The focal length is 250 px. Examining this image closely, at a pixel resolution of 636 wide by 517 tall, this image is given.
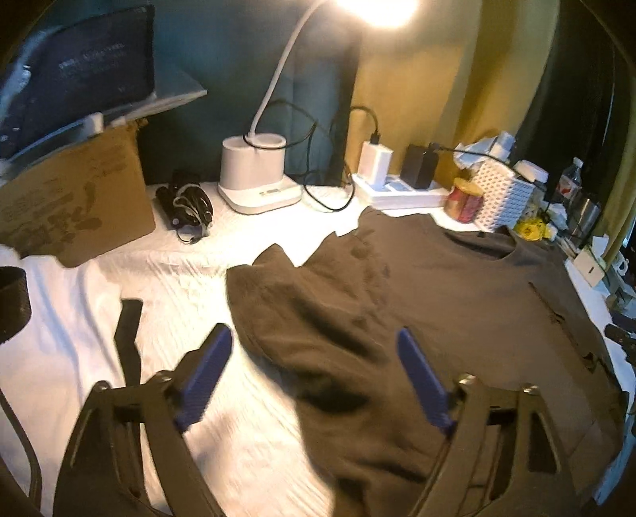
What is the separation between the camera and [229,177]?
11.38 inches

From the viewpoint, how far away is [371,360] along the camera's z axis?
16.2 centimetres

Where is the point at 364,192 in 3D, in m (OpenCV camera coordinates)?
(0.069, -0.100, 0.329)

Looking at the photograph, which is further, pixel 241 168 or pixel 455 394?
pixel 241 168

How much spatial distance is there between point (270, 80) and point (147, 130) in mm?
178

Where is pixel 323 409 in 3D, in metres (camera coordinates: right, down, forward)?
(0.005, 0.091, 0.133)

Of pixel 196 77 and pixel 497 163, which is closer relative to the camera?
pixel 196 77

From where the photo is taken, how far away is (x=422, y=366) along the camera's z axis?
0.08 metres

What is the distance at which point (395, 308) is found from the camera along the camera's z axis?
208 mm

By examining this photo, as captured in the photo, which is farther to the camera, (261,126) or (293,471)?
(261,126)

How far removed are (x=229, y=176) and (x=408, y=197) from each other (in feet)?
0.85

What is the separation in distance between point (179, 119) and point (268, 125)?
12.5 cm

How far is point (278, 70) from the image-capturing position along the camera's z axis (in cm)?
21.5

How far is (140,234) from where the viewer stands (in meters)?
0.22

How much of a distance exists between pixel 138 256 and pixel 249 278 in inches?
4.88

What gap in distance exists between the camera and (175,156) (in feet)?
0.92

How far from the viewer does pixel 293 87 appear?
25.5 cm

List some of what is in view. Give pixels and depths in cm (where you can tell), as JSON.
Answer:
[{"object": "dark tablet", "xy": [80, 80]}, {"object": "cardboard box", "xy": [76, 199]}, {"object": "black strap", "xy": [129, 342], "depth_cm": 13.9}, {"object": "lit white desk lamp", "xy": [254, 183], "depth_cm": 30.5}, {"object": "white power strip", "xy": [398, 191], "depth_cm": 34.2}]
